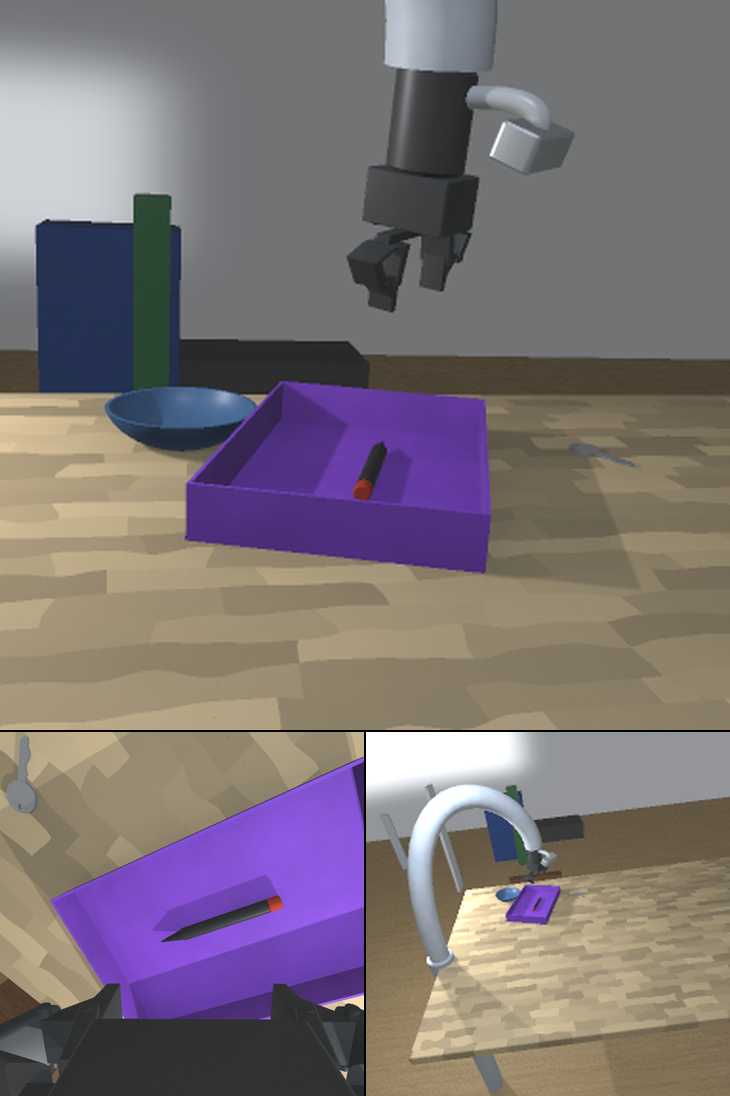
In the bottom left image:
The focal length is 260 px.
The tray at (240,866) — depth? Relative to the camera, the tray at (240,866) sits at a depth of 0.210 m.
Can you tell me whether the key at (20,786) or the spot at pixel (308,733) is closer to the camera? Of the two, the key at (20,786) and the spot at pixel (308,733), the one nearest the camera is the spot at pixel (308,733).
distance from camera to the spot at pixel (354,879)? The depth of the spot at pixel (354,879) is 0.201 m.
